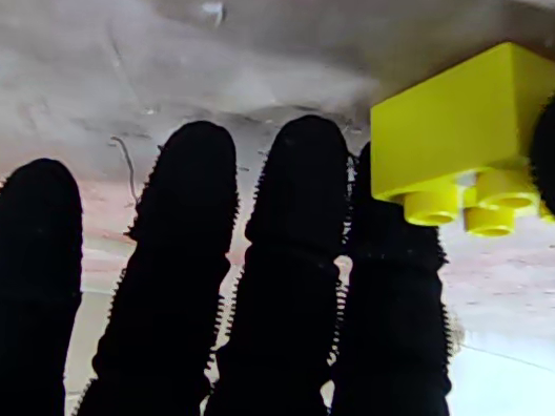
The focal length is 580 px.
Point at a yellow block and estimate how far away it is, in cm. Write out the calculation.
Position in the image: (451, 128)
Endpoints: (454, 219), (474, 57)
Size in pixels = √((474 − 454)² + (219 − 57)²) = 163 px
Actual size ≈ 2.8 cm
Depth = focal length × actual size / size in pixels = 580 × 2.8 / 163 = 10.0 cm
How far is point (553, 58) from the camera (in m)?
0.10
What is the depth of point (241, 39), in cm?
9.8
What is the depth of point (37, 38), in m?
0.10
